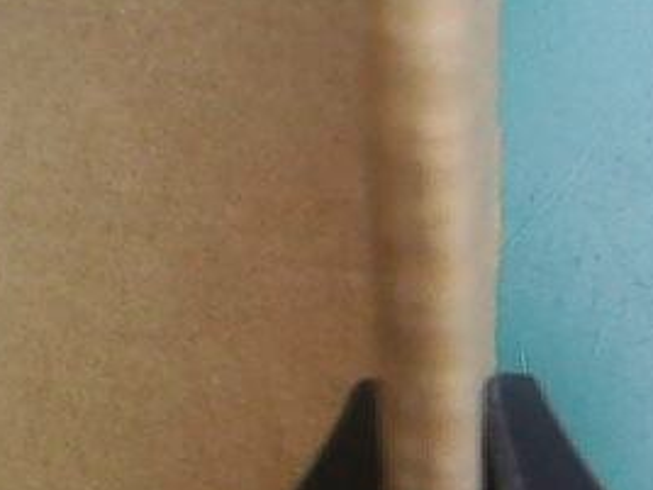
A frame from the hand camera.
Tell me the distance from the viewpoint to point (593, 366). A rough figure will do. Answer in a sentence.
The z-distance from the camera to point (593, 366) is 16 in.
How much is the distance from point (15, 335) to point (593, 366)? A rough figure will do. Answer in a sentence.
From point (15, 335) to point (593, 366) it is 10 in.
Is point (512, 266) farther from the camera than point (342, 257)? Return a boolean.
True
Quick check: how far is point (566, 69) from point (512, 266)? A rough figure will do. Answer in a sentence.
The real-world distance between point (566, 69) and point (512, 266) is approximately 3 in.
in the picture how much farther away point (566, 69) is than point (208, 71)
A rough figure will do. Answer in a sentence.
Point (566, 69) sits deeper in the scene than point (208, 71), by 11 in.
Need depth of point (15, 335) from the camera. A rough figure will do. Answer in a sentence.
Measured from the camera, point (15, 335) is 7 in away.
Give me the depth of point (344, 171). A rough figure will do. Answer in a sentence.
From the viewpoint of this photo, point (344, 171) is 6 in away.
